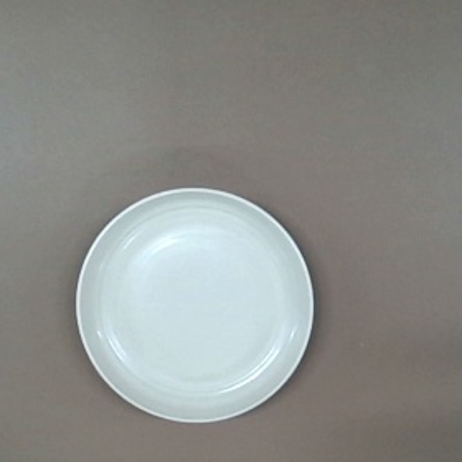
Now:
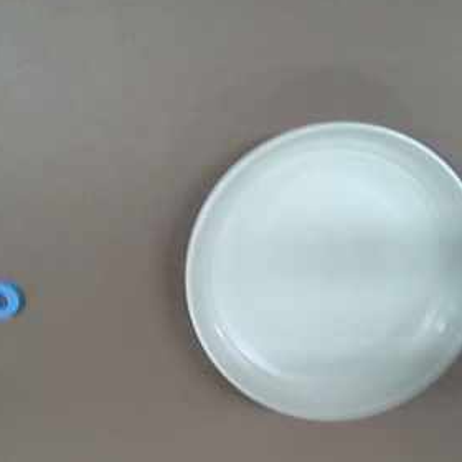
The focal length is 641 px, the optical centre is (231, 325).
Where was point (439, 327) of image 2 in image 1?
[281, 347]
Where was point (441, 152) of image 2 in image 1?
[278, 211]
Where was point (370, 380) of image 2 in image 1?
[230, 391]
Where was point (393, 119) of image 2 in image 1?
[239, 186]
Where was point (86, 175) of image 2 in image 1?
[8, 228]
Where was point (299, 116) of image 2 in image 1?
[167, 184]
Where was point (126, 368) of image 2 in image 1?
[38, 379]
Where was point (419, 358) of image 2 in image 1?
[268, 374]
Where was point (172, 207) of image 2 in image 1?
[72, 252]
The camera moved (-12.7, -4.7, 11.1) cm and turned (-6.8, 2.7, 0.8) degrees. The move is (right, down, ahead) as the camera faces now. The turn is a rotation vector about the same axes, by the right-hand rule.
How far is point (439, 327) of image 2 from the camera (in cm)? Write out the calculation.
Same point in image 1: (281, 347)
Lens distortion: small
Corrected for the turn = (281, 347) rotated by (6.8, -2.7, -0.8) degrees = (251, 270)
Disparity in x = 251 − 439 = -188 px
Pixels from centre = 251 − 231 = 20 px
Depth = (focal length × move right − pixels from centre × move ahead) ÷ disparity = (641 × (-12.7) − 20 × 11.1) ÷ (-188) = (-8140.7 − 222) ÷ (-188) = -8362.7 ÷ (-188) = 44.5 cm
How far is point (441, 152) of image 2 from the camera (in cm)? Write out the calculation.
Same point in image 1: (278, 211)
Lens distortion: small
Corrected for the turn = (278, 211) rotated by (6.8, -2.7, -0.8) degrees = (246, 130)
Disparity in x = 246 − 441 = -195 px
Pixels from centre = 246 − 231 = 15 px
Depth = (focal length × move right − pixels from centre × move ahead) ÷ disparity = (641 × (-12.7) − 15 × 11.1) ÷ (-195) = (-8140.7 − 166.5) ÷ (-195) = -8307.2 ÷ (-195) = 42.6 cm
